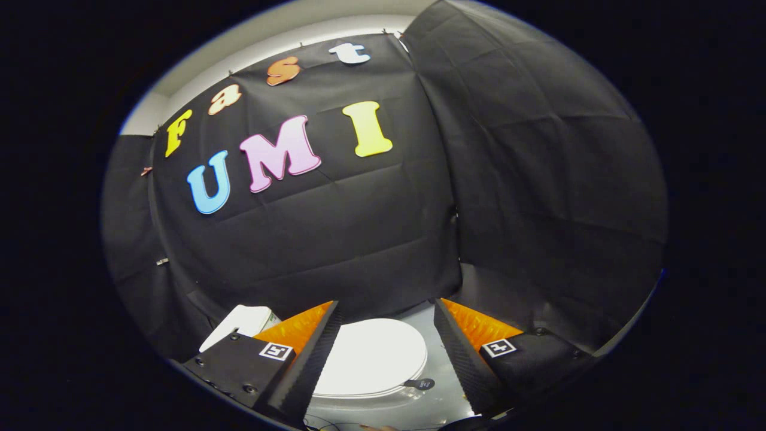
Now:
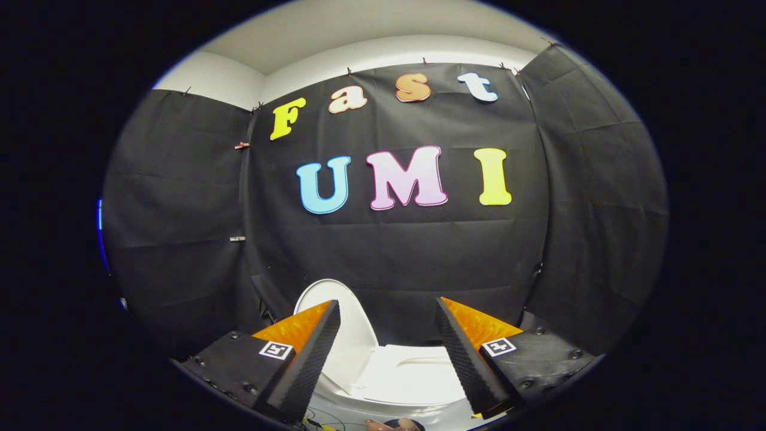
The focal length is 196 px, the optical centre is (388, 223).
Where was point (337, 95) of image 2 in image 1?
[216, 97]
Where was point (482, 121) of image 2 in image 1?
[352, 82]
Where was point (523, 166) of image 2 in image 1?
[402, 111]
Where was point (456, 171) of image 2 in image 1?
[326, 132]
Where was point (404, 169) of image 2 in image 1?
[274, 144]
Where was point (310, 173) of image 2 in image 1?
[197, 176]
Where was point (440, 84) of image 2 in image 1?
[311, 60]
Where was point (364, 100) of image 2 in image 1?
[238, 95]
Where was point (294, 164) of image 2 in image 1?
[185, 172]
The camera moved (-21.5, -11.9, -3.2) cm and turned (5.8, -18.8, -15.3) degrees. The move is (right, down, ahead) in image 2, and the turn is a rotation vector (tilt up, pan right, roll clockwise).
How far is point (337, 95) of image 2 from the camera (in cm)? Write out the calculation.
In image 1: (216, 97)
Lens distortion: too large to triangulate
Depth ≈ 97.2 cm
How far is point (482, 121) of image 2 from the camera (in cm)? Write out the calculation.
In image 1: (352, 82)
Lens distortion: too large to triangulate
Depth ≈ 77.9 cm
